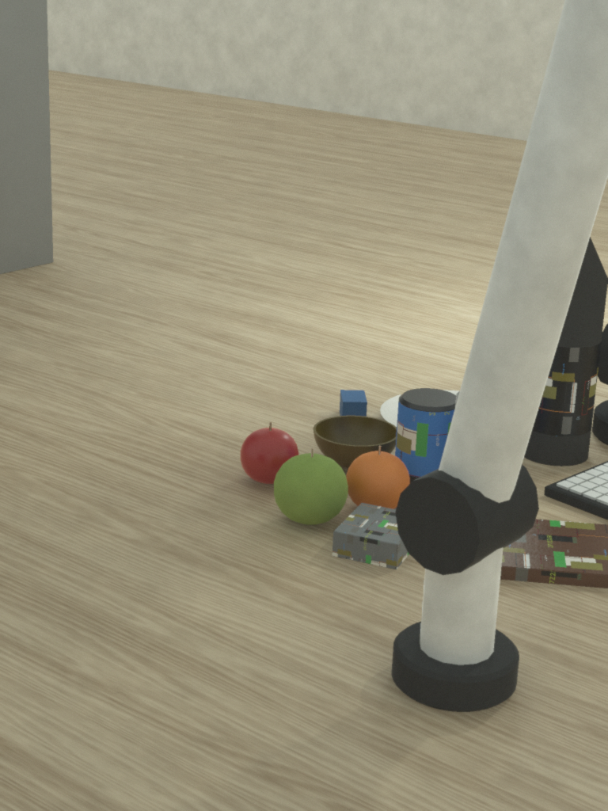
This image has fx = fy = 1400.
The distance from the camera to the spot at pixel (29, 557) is 1.46m.
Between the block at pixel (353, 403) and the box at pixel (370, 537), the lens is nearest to the box.
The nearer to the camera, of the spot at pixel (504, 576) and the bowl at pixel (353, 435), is the spot at pixel (504, 576).
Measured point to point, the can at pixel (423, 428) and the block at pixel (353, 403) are 0.25m apart.
